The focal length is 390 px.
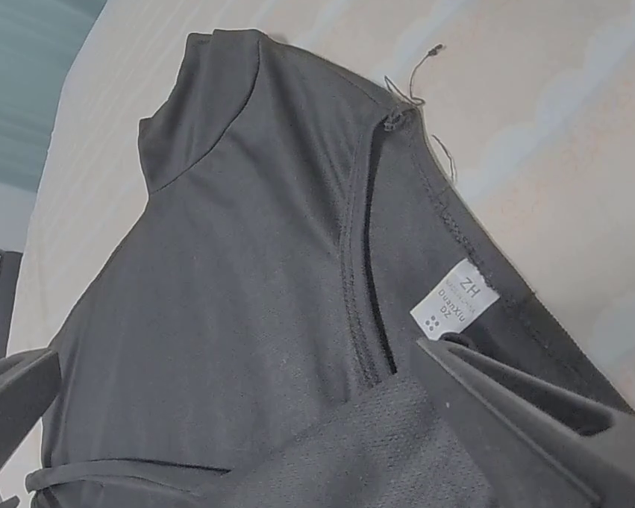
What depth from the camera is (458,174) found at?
0.162m

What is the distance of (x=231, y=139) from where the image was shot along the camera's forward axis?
0.877 feet

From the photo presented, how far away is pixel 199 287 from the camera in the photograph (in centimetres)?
26.7

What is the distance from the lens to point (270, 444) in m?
0.196

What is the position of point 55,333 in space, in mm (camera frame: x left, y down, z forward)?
(389, 141, 511)

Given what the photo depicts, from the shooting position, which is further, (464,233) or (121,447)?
(121,447)

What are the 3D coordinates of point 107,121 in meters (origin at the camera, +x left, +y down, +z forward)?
(0.352, -0.215, 0.559)

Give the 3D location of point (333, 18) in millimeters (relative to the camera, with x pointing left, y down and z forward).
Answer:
(-16, -150, 222)

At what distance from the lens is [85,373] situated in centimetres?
38.5

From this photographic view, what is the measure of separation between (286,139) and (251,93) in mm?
69

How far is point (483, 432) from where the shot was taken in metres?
0.075

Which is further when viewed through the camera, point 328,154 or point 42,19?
point 42,19

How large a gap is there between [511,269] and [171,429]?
0.236m

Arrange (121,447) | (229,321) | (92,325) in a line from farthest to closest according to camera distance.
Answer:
(92,325) > (121,447) > (229,321)

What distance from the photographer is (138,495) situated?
10.55 inches

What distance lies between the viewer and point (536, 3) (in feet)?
0.458

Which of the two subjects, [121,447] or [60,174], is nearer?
[121,447]

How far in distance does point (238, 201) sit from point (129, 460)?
0.233m

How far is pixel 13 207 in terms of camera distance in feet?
6.759

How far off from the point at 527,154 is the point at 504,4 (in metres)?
0.073

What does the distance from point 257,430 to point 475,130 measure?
0.181m

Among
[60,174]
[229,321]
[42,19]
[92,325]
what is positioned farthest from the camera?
[42,19]

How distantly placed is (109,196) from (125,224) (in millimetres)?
101
